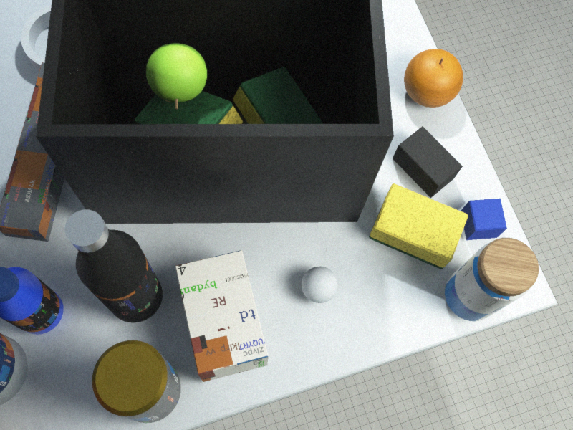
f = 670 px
is the camera less than 40 cm away from the block at column 484, row 219
Answer yes or no.
No.
The sponge at column 418, row 226 further away than the jar at column 491, row 279? Answer yes or no.
Yes.
How far into the scene is the surface at column 214, row 179, counting from the camera?
64.8 cm.
How much extra depth does the surface at column 343, row 29 have over the surface at column 30, row 280?
9.9 cm.
How far is the ball at column 319, row 284 to the jar at column 491, row 279?
17.8 cm.
How far are the sponge at column 418, row 226 and the block at column 484, row 219 from each other?
7.6 cm.
How far from the camera would you say the ball at column 319, row 284 is?
70.8 cm.
